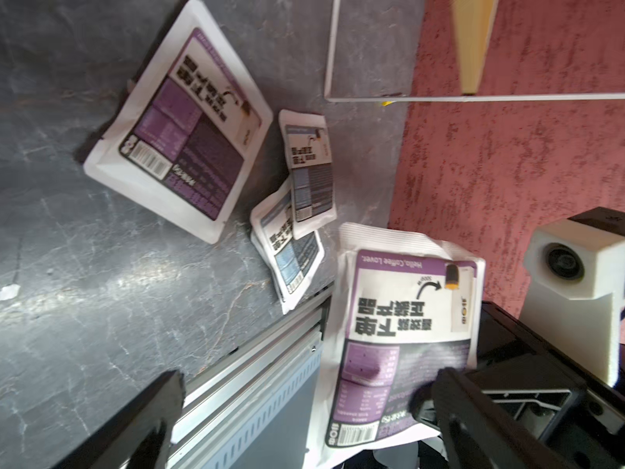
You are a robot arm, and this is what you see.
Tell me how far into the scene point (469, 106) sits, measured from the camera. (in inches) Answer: 25.5
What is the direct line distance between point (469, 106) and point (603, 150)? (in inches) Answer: 10.6
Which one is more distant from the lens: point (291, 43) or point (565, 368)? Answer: point (291, 43)
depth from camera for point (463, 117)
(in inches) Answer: 25.8
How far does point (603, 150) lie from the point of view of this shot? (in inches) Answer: 21.4
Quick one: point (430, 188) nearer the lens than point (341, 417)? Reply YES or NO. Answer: NO
